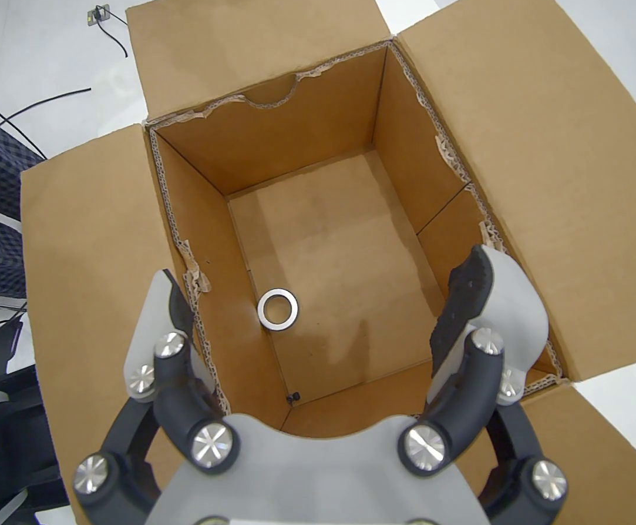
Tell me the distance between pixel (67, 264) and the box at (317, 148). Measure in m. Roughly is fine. Close to 0.27 m.
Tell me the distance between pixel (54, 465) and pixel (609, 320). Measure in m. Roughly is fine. Close to 0.92 m.
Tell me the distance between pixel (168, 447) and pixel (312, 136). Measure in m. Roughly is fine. Close to 0.32 m.
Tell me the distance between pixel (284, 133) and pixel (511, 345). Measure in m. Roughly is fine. Close to 0.30 m.
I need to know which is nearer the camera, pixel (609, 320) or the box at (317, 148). Pixel (609, 320) is nearer.
